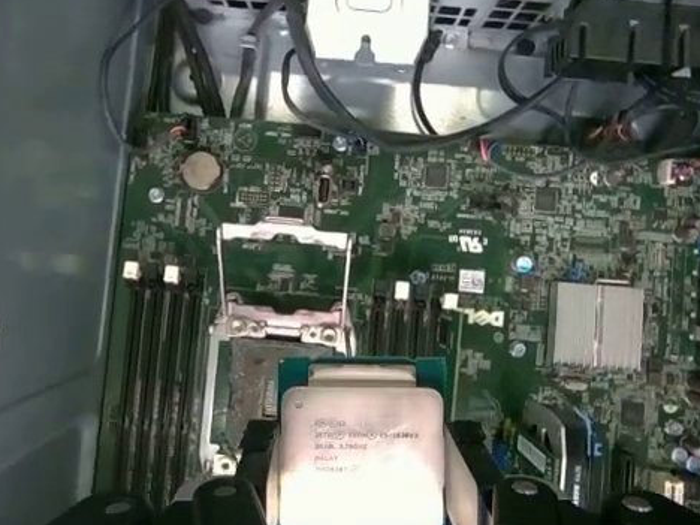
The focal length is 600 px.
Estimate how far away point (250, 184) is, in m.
0.313
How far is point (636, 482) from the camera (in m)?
0.300
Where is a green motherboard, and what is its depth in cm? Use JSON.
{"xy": [549, 287], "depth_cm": 30.5}
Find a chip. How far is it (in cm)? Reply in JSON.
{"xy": [437, 172], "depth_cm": 31.2}
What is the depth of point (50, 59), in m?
0.227
